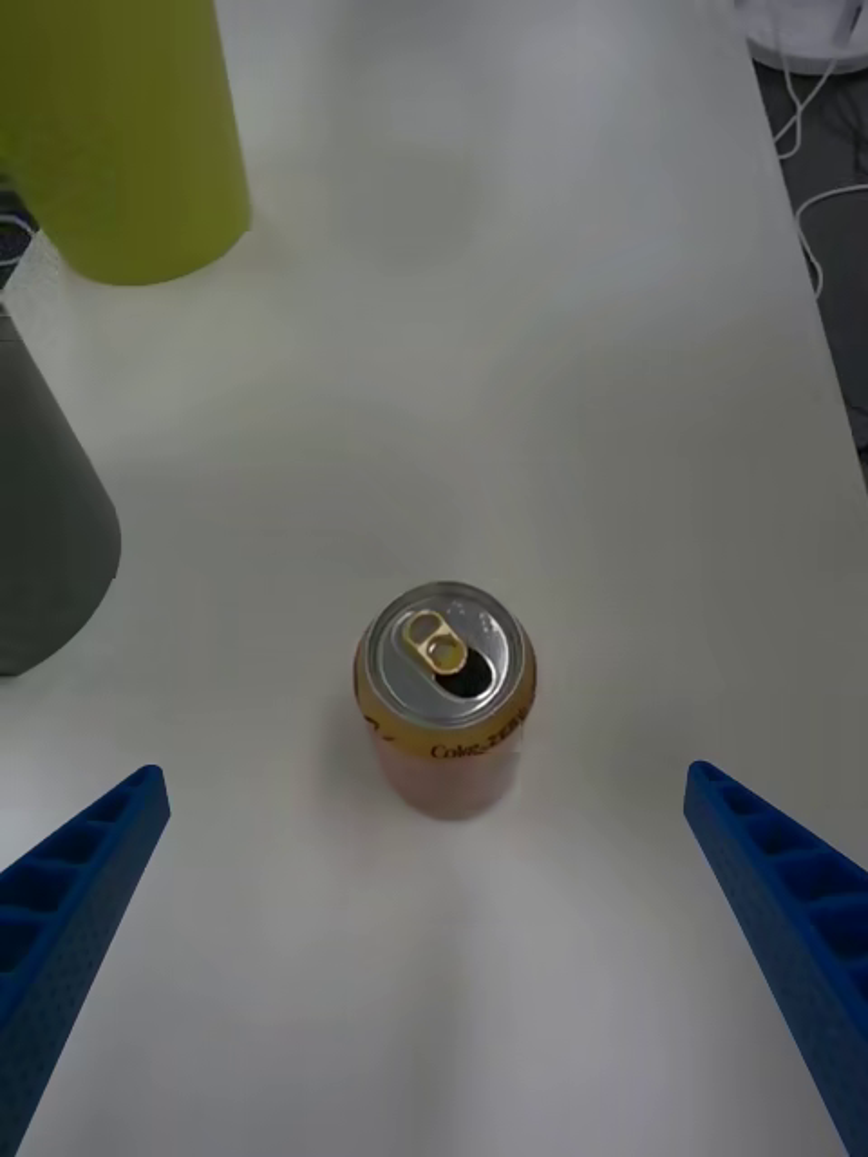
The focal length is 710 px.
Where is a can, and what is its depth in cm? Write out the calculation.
Position in the image: (447, 696)
Endpoints: (357, 700), (532, 700)
Apparent span = 532 - 357 = 175 px
True span: about 6.1 cm
Distance from the camera = focal length * true span / apparent span = 710 * 6.1 / 175 = 24.7 cm
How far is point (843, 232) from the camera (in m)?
1.83
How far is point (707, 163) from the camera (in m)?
0.59
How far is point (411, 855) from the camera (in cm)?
32.9
